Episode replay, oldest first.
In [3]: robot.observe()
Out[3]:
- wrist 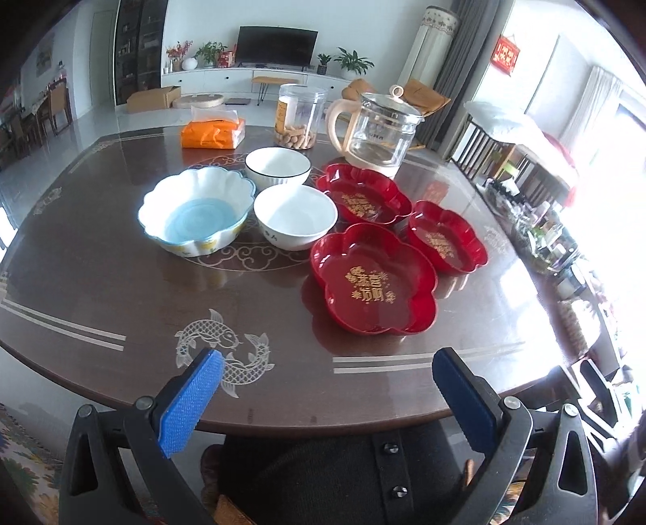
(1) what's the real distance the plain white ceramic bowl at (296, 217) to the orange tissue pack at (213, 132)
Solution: About 33.6cm.
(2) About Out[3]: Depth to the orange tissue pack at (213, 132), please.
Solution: 45.3cm.
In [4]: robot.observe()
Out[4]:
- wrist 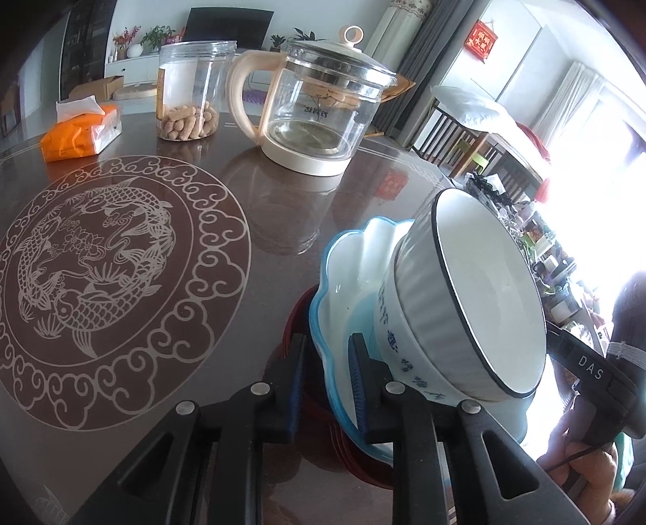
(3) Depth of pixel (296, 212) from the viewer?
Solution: Looks like 26.8cm.
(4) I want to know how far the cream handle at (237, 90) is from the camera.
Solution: Maybe 23.7cm.
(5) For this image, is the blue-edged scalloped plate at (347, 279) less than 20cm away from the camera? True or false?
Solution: True
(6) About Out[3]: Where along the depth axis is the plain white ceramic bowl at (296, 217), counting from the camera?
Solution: Approximately 36.0cm.
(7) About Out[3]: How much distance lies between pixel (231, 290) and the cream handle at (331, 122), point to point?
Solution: Roughly 42.5cm.
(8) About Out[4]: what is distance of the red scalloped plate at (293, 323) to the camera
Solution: Its depth is about 13.8cm.
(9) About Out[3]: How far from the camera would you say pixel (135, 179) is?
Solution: About 37.4cm.
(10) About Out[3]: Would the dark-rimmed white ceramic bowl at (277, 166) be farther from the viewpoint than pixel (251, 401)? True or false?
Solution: True
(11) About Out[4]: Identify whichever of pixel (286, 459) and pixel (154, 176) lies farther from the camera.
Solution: Probably pixel (154, 176).
